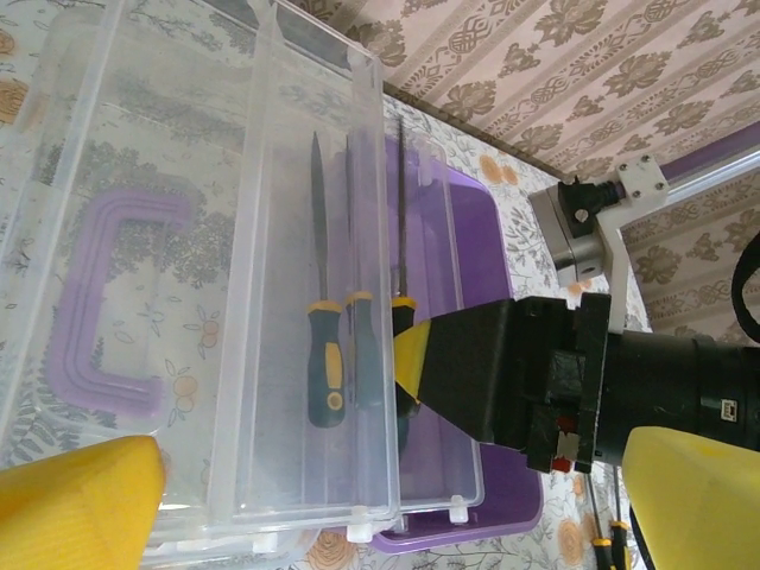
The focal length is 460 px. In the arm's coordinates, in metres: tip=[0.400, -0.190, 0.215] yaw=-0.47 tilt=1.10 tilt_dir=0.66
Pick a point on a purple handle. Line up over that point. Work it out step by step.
Purple handle: pixel (80, 385)
Spot straight below the gripper: (247, 482)
Gap right in the image ≈ -0.041 m
Gap up in the image ≈ 0.051 m
Image right, in the arm's axes = (cos(yaw), sin(yaw)) = (cos(-0.47), sin(-0.47)) = (0.892, -0.453)
Image up, in the arm's axes = (-sin(yaw), cos(yaw)) = (0.453, 0.892)
Move = gap right * image right + gap up * image up = -0.041 * (0.892, -0.453) + 0.051 * (0.453, 0.892) = (-0.013, 0.064) m
Goal = tip + move = (0.400, -0.190) + (-0.013, 0.064) = (0.387, -0.126) m
Distance to move = sqrt((-0.013)^2 + 0.064^2) = 0.065 m
Lined up already (within 0.02 m)? 0.065 >= 0.02, so no
